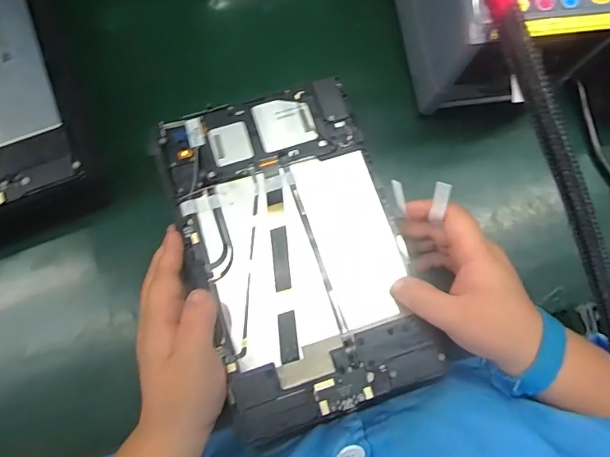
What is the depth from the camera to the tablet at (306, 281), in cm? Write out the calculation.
Edge pixels: (246, 102), (352, 410)
Physical size across the view ≈ 23.5 cm
Apparent size = √((352 - 246)² + (410 - 102)²) = 326 px
Focal length ≈ 460 px
Distance from the camera = focal length × physical size / apparent size = 460 × 23.5 / 326 = 33.2 cm
